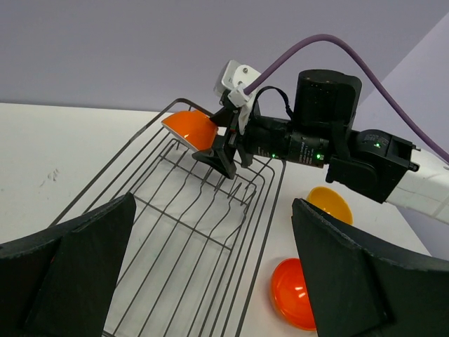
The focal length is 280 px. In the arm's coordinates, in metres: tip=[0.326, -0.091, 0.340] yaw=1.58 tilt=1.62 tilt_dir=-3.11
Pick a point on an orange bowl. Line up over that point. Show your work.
Orange bowl: at (191, 126)
Going straight down, the gripper lands at: (132, 331)
Offset right in the picture ~ 0.010 m
Offset up in the picture ~ 0.260 m
Picture right, in the arm's axes = (cos(yaw), sin(yaw)) = (cos(1.58), sin(1.58)) = (-0.009, 1.000)
Picture up, in the arm's axes = (-sin(yaw), cos(yaw)) = (-1.000, -0.009)
Move = offset right * picture right + offset up * picture up = 0.010 * (-0.009, 1.000) + 0.260 * (-1.000, -0.009) = (-0.260, 0.008) m
Target = tip + move = (0.326, -0.091) + (-0.260, 0.008) = (0.066, -0.083) m
Length of the move = sqrt((-0.260)**2 + 0.008**2) = 0.260 m
Lined up already (within 0.02 m)? 0.260 >= 0.02, so no
